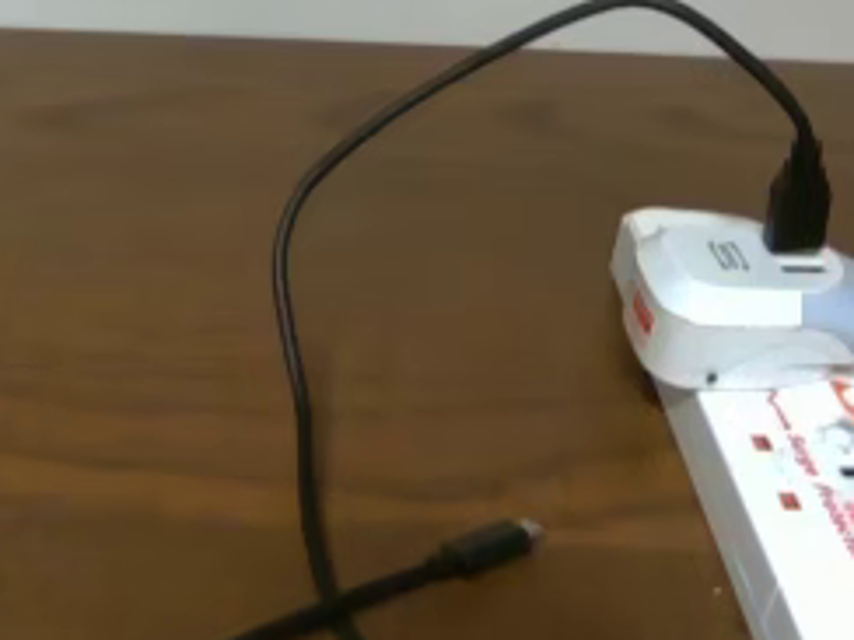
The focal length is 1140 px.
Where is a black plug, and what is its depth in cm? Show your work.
Pixel: (799, 204)
Edges: (791, 252), (810, 138)
Size in pixels = √((810 - 791)² + (252 - 138)²) = 116 px
Actual size ≈ 3.5 cm
Distance = focal length × actual size / size in pixels = 1140 × 3.5 / 116 = 34.4 cm
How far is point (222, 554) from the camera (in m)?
0.31
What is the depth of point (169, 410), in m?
0.36
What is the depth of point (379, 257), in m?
0.43
